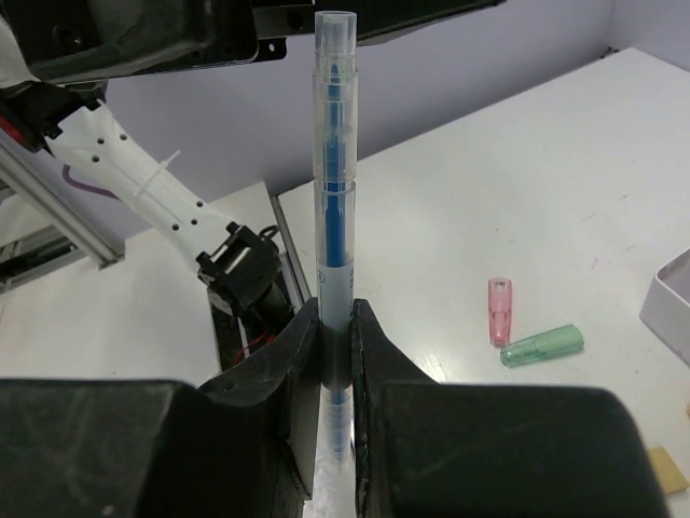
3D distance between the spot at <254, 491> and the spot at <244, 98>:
26.4 in
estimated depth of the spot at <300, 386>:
3.5 in
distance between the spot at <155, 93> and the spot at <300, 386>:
25.2 in
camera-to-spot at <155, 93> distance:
23.7 in
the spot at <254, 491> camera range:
2.4 in
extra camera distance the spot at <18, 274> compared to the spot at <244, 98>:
5.0 in
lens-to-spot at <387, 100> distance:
29.0 in
